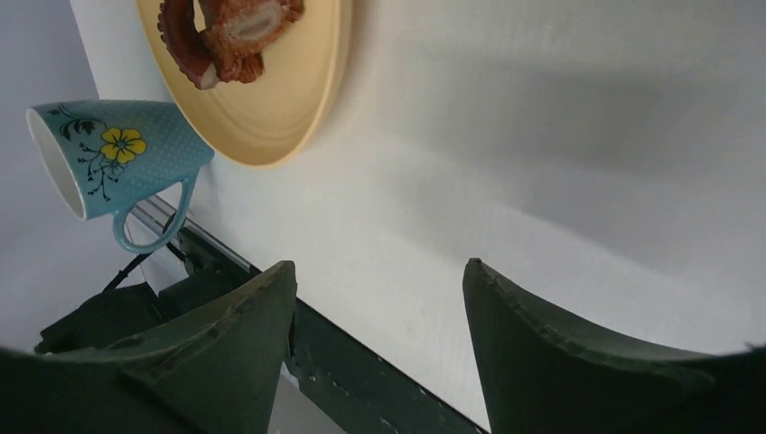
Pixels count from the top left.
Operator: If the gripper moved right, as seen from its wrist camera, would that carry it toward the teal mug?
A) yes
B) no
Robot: B)
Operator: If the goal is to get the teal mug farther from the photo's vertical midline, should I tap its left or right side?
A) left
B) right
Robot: B)
